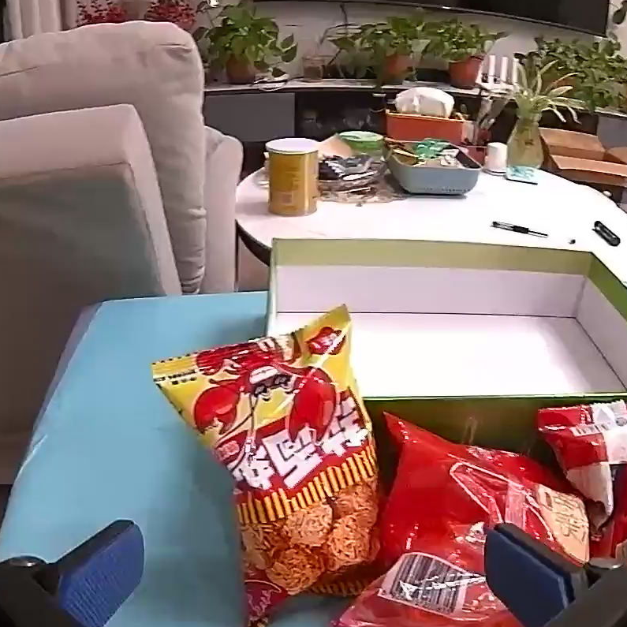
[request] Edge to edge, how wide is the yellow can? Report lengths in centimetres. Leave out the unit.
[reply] 7.8
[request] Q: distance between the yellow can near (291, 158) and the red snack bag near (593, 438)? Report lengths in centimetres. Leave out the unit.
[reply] 72.6
